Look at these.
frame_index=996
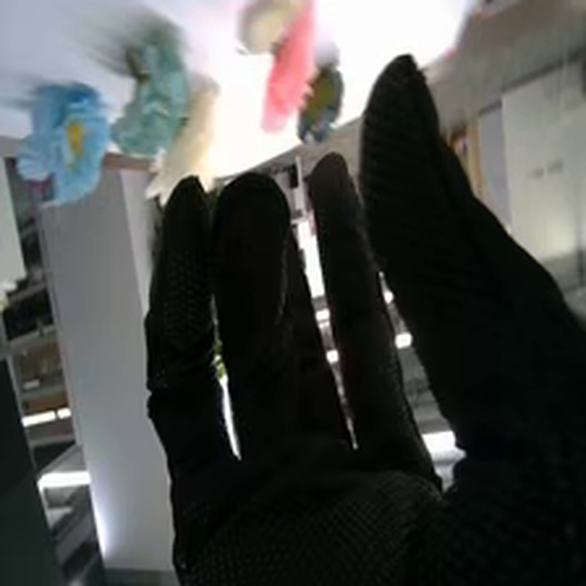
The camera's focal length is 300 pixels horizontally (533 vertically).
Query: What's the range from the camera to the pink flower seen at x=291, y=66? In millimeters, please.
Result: 183 millimetres
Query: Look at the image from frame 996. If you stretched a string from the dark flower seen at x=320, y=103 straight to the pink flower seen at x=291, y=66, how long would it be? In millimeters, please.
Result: 85 millimetres
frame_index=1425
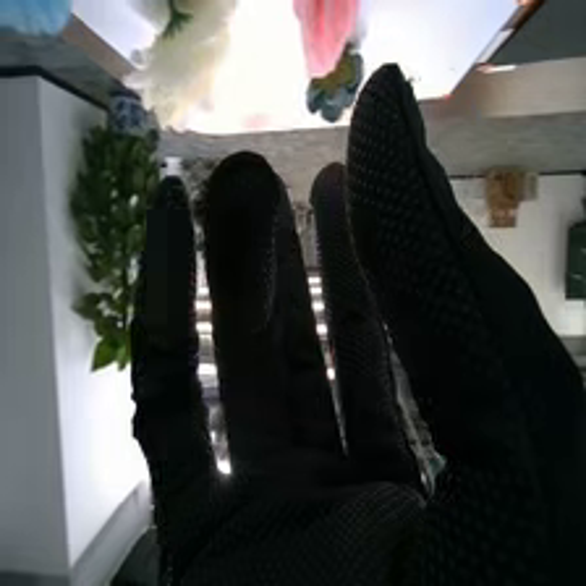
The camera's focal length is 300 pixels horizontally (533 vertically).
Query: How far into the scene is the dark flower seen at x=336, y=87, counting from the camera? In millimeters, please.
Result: 241 millimetres
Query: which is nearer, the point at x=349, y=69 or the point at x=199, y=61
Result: the point at x=199, y=61
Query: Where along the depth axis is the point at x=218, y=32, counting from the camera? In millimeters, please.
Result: 188 millimetres
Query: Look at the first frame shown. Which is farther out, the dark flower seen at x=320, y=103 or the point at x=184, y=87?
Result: the dark flower seen at x=320, y=103
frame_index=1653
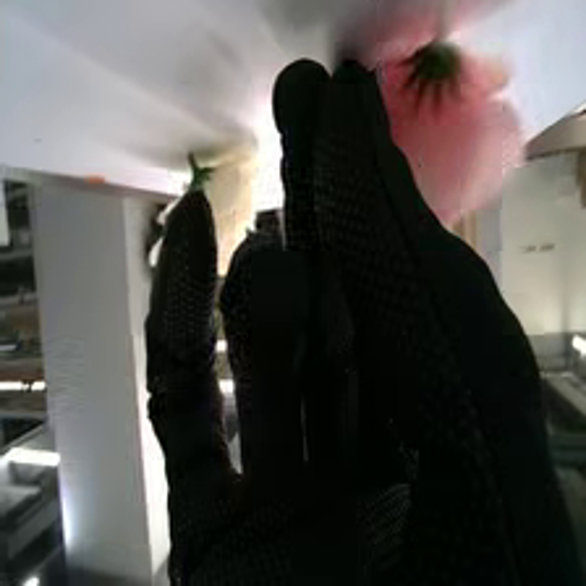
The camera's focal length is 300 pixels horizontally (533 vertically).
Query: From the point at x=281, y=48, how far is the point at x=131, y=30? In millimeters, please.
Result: 49 millimetres
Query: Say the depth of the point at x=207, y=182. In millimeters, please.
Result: 176 millimetres
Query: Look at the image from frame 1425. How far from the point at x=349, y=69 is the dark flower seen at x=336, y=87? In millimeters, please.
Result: 13 millimetres
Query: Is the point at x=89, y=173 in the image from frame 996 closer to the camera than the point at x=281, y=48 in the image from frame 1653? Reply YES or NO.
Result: NO
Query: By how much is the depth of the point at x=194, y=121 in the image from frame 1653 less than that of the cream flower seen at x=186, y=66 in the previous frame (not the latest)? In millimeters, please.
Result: 46 millimetres
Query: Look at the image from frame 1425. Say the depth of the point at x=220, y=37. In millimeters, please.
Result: 189 millimetres
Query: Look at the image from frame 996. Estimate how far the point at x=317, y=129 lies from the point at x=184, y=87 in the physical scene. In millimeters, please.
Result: 129 millimetres
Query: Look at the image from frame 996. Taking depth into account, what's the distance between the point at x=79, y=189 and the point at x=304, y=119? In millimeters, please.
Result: 179 millimetres
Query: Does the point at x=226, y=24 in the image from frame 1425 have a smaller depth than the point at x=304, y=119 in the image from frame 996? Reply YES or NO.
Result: YES
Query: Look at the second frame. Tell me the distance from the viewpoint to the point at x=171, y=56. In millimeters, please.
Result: 188 millimetres
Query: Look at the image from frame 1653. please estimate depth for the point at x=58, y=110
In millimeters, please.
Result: 120 millimetres
